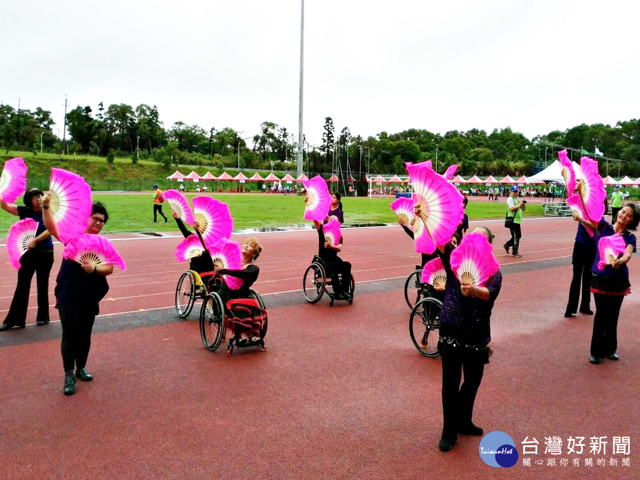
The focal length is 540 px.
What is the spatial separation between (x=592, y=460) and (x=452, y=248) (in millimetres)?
1967

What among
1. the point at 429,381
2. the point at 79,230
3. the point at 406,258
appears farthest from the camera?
the point at 406,258

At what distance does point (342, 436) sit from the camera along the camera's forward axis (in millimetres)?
4301

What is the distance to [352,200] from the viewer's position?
167 ft

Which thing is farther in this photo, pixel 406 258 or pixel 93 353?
pixel 406 258

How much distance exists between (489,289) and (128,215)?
2526 cm

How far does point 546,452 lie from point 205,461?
255cm

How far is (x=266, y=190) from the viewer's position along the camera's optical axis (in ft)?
241

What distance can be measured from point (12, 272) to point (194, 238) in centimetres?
618

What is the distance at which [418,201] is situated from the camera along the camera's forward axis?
12.7ft

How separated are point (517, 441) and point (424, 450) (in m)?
0.77

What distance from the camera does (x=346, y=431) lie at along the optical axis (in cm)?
439

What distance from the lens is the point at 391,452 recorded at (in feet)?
13.3

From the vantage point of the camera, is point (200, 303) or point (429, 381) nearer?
point (429, 381)

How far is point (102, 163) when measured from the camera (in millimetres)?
75688

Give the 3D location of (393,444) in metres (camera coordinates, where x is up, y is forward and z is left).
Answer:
(-1.57, 4.18, -0.57)

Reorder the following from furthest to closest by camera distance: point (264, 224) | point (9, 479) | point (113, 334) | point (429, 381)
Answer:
point (264, 224) → point (113, 334) → point (429, 381) → point (9, 479)

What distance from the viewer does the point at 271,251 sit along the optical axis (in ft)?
50.8

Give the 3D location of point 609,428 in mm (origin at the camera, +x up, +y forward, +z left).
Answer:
(-1550, 4465, -2390)

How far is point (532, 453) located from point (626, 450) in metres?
0.72

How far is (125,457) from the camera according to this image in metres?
3.94

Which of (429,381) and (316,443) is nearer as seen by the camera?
(316,443)

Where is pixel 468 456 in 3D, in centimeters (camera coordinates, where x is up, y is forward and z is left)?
(-160, 400, -110)
